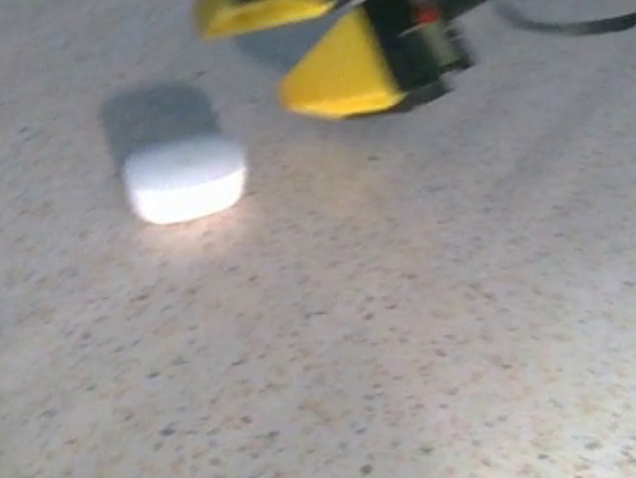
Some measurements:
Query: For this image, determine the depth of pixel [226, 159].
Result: 35.3 cm.
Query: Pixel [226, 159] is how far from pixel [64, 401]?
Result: 13.2 cm.
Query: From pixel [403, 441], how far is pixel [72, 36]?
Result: 34.1 cm.
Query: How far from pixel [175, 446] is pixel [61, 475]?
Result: 4.0 cm.
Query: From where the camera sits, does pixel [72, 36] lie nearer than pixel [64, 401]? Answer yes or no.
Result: No.
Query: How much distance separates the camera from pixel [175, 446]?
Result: 27.4 cm.
